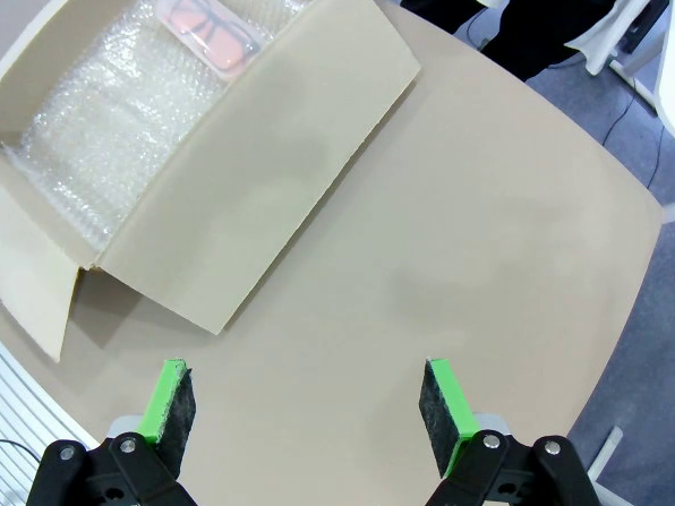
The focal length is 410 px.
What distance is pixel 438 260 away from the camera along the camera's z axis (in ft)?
1.260

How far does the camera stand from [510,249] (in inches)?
15.27

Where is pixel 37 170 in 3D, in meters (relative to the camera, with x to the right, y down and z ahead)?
(-0.339, -0.097, 0.370)

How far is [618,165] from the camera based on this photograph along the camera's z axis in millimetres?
405

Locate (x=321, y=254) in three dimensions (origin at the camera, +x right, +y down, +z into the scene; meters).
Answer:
(-0.015, 0.001, 0.382)

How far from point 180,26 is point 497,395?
518mm

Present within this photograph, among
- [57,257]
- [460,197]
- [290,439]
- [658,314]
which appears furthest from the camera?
[658,314]

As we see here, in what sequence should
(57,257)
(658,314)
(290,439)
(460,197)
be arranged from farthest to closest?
(658,314), (460,197), (290,439), (57,257)

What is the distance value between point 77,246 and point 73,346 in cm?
13.6

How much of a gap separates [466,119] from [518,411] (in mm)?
308

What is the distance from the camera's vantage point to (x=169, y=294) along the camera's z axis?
1.046 feet

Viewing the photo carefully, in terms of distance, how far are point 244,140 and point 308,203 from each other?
0.084 meters

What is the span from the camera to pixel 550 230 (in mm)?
392

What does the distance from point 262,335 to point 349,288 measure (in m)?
0.092

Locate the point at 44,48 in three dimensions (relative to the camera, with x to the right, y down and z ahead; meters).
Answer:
(-0.322, -0.230, 0.328)

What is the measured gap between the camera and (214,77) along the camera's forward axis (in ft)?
1.290

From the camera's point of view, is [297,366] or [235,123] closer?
[235,123]

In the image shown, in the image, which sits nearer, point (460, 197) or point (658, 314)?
point (460, 197)

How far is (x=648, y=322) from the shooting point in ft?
4.025

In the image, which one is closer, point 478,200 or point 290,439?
point 290,439

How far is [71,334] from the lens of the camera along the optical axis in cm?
36.5

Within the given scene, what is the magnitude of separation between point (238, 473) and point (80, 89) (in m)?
0.457

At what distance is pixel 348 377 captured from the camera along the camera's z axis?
1.207ft
